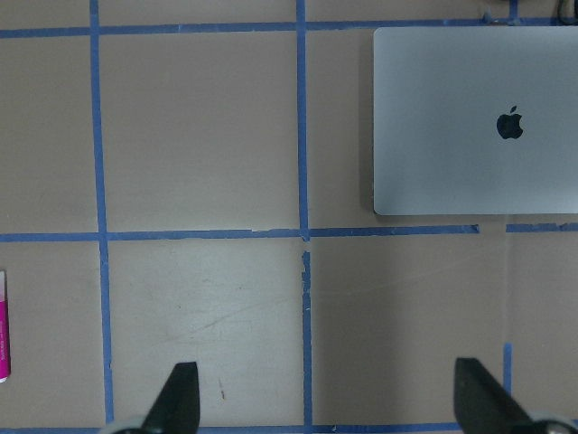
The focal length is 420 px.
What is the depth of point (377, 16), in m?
0.48
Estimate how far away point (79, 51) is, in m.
0.49
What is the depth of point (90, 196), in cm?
49.7
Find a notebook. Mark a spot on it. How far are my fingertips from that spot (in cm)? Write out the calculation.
Where the fingertips would meet: at (323, 369), depth ≈ 16.0 cm
Notebook: at (480, 118), depth ≈ 47.9 cm
Ahead = object depth - fingertip depth = 47.9 - 16.0 = 31.9 cm
Right of the fingertips ≈ 20.3 cm
Down from the fingertips ≈ -17.2 cm
Distance = sqrt(ahead^2 + right^2 + down^2) = sqrt(31.9^2 + 20.3^2 + (-17.2)^2) = 41.5 cm
